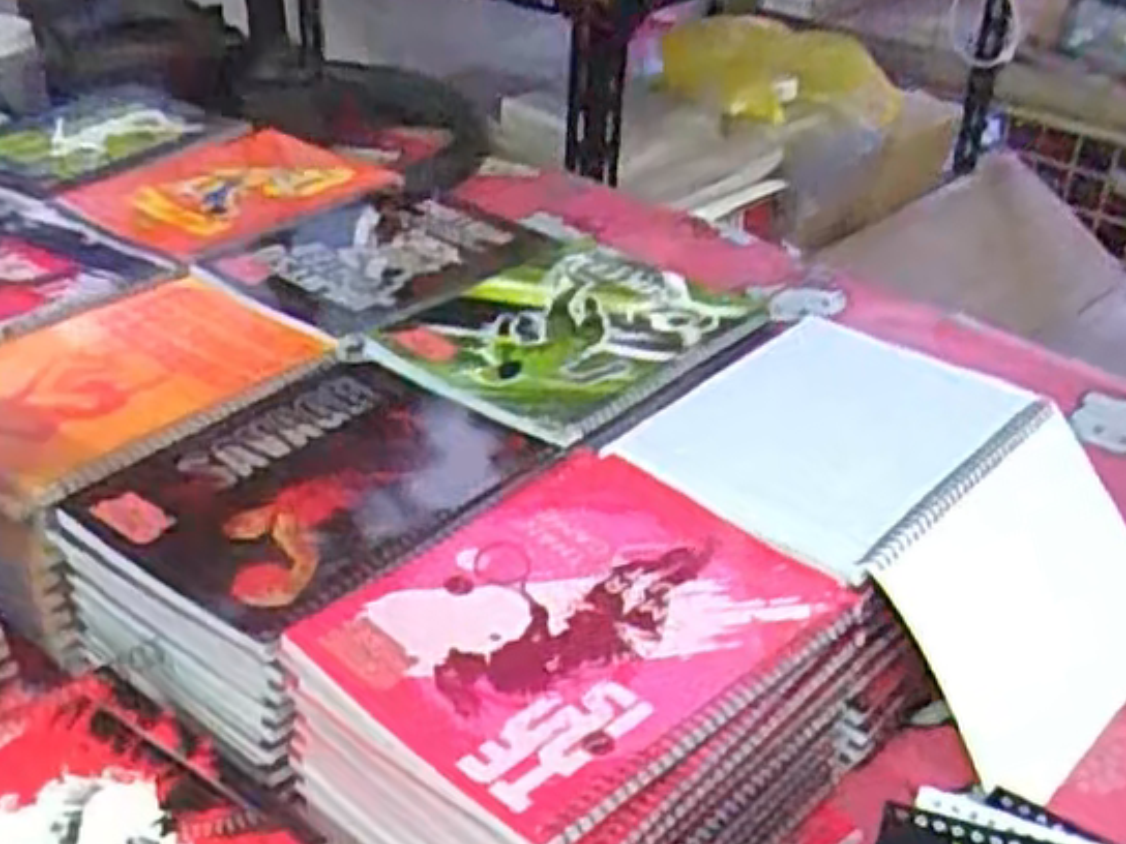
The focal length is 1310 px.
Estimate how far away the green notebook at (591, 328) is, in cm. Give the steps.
Opposite edges: (364, 351), (769, 312)
Actual size ≈ 23.7 cm
Size in the image = √((769 - 364)² + (351 - 312)²) = 407 px
Depth = focal length × actual size / size in the image = 1310 × 23.7 / 407 = 76.3 cm
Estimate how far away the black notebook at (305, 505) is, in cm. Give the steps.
Opposite edges: (76, 627), (492, 421)
Actual size ≈ 22.9 cm
Size in the image = √((492 - 76)² + (627 - 421)²) = 464 px
Depth = focal length × actual size / size in the image = 1310 × 22.9 / 464 = 64.7 cm
